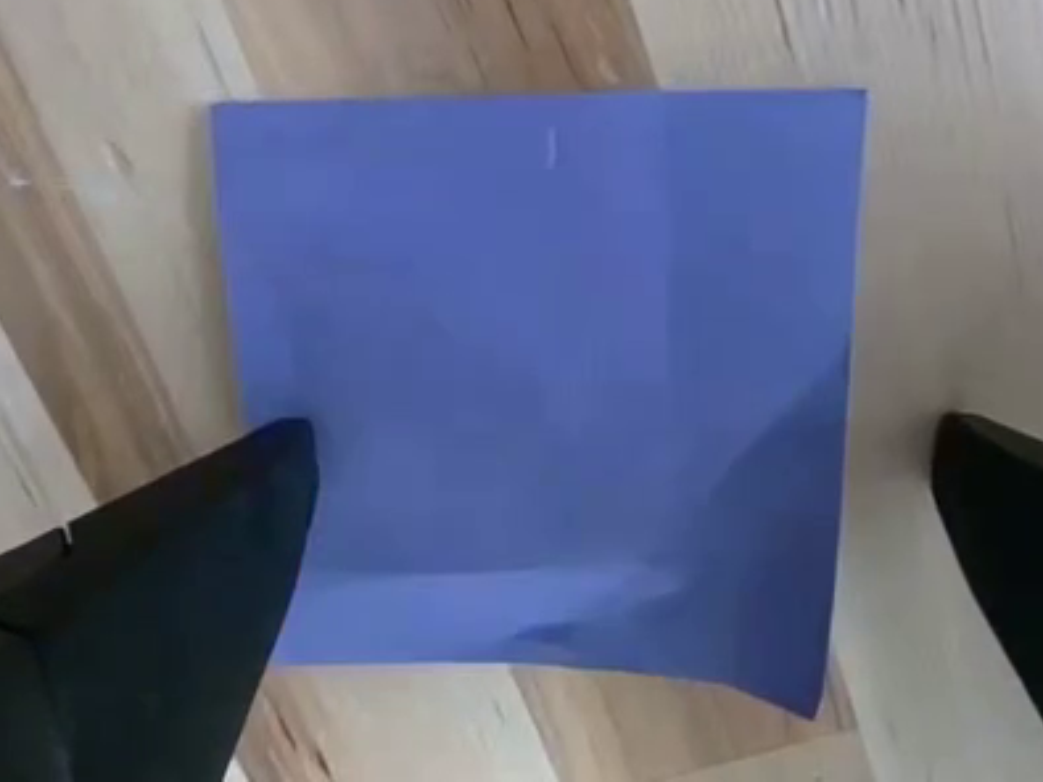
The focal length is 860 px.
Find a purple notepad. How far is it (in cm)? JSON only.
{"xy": [539, 371], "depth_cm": 9.7}
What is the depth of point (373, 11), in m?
0.086
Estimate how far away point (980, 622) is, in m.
0.106
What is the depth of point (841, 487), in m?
0.100
